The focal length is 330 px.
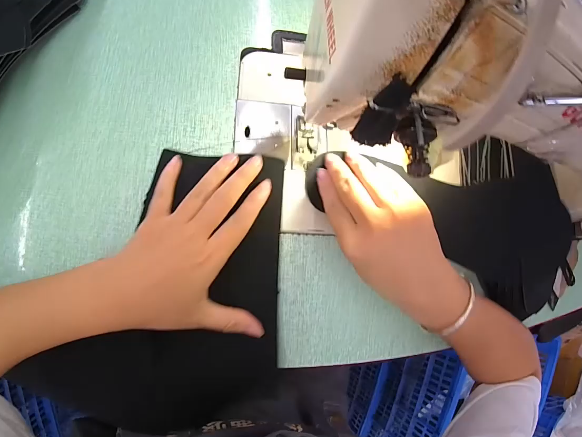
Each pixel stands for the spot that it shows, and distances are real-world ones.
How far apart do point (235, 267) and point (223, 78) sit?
175 mm

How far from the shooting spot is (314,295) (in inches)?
10.79

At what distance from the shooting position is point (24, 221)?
0.221 meters

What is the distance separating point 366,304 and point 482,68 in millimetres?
225

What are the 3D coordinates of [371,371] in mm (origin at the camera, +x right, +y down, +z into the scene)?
(234, 423, 816)

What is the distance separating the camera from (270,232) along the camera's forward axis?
0.264m

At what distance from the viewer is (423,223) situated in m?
0.220

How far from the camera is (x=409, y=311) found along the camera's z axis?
0.229m

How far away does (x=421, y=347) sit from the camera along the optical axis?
291 mm

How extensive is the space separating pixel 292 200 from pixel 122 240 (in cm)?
14.8

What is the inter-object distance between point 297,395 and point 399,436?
41.8 cm

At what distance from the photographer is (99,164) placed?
9.62 inches

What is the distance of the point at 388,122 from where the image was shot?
139mm

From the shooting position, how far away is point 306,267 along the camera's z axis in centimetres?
27.6

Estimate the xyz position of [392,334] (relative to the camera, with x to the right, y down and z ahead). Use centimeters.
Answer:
(9.9, 11.0, 28.6)

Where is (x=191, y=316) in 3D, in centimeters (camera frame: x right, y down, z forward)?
(-7.0, 7.1, 21.9)

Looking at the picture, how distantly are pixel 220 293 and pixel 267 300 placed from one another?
1.61 inches
